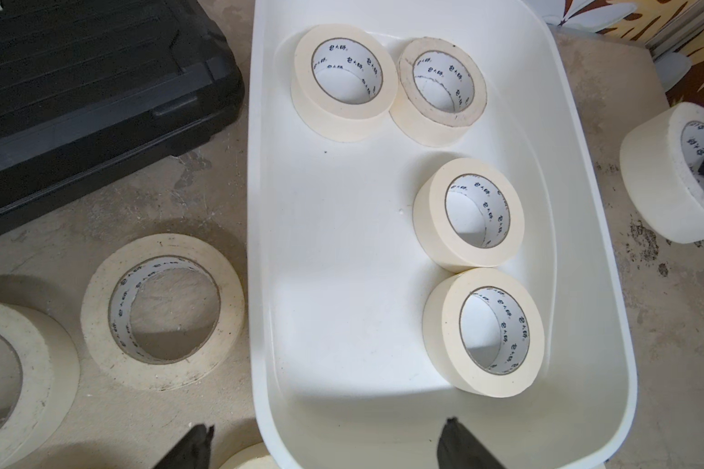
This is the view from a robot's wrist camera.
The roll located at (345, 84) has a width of 4.5 in.
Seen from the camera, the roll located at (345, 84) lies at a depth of 14.5 in.
